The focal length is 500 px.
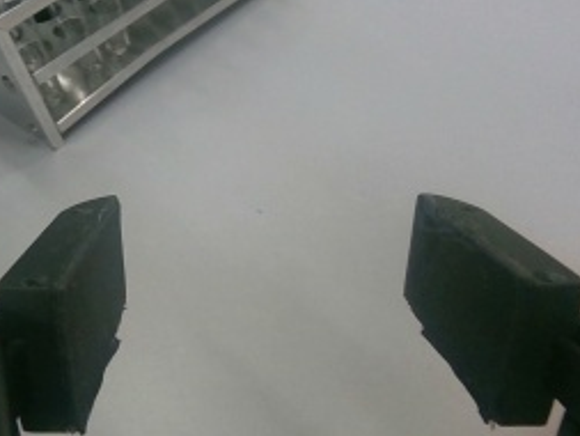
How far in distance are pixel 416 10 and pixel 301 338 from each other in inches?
8.78

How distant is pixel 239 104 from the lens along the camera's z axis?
0.267 metres

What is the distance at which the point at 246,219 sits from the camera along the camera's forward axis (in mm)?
220

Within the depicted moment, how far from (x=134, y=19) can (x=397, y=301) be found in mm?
189

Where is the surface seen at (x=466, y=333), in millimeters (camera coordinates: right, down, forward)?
(29, 20, 87)

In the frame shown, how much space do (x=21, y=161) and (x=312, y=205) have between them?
151 mm

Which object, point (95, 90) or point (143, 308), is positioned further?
point (95, 90)

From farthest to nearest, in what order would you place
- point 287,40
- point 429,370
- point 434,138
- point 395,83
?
point 287,40 > point 395,83 > point 434,138 > point 429,370

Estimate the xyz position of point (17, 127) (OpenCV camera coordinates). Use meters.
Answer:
(-0.150, -0.050, 0.260)

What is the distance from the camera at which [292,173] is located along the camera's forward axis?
23.6 cm

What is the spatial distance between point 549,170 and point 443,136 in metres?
0.047

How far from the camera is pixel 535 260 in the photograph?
8.0 centimetres

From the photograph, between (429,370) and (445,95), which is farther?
(445,95)

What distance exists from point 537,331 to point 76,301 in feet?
0.222

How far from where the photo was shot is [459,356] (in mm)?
89

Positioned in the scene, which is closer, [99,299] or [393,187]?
[99,299]

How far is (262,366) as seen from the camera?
0.180 meters

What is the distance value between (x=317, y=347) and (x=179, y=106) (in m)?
0.153

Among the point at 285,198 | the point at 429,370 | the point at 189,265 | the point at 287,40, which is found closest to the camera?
the point at 429,370

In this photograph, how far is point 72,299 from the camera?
0.227 ft

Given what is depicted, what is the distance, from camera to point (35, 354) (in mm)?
66

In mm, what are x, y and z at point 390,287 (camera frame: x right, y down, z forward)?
(39, 27, 199)

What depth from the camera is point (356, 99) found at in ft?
0.875
